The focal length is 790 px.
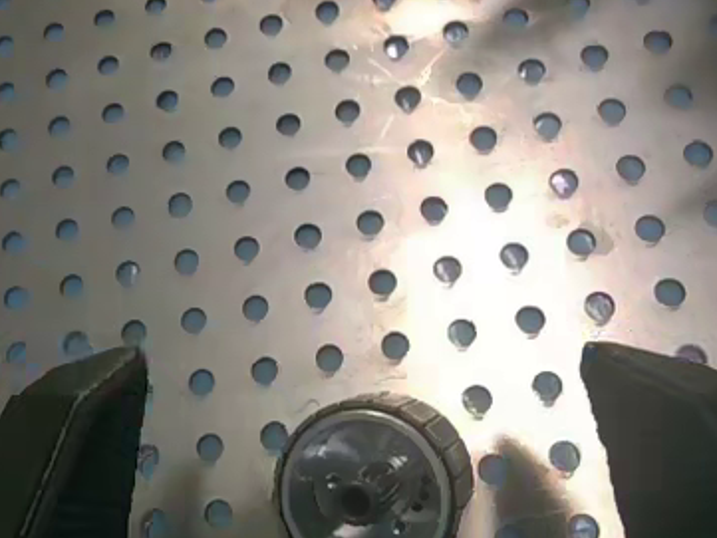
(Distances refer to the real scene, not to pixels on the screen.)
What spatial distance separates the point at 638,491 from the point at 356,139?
0.12 meters

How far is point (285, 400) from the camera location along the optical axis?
173 mm

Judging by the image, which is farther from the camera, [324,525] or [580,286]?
[580,286]

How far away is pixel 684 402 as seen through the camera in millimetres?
85

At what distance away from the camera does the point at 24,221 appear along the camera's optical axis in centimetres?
19.4

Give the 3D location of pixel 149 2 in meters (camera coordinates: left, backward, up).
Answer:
(0.057, -0.212, 0.073)

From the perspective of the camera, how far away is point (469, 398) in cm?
17.0

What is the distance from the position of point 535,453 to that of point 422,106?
85 mm

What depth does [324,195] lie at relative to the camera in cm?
18.7

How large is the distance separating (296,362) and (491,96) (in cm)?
7.8

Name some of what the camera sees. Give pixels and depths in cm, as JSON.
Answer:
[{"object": "roller", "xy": [374, 491], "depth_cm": 14.2}]

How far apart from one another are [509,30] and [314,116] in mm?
51

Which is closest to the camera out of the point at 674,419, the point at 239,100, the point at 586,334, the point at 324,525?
the point at 674,419

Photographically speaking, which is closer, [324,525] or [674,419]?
[674,419]

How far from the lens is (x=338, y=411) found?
14.6cm

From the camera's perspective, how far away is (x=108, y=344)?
0.595 feet

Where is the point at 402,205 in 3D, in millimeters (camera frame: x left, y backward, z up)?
(-10, -185, 15)

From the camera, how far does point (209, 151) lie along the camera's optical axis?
194mm
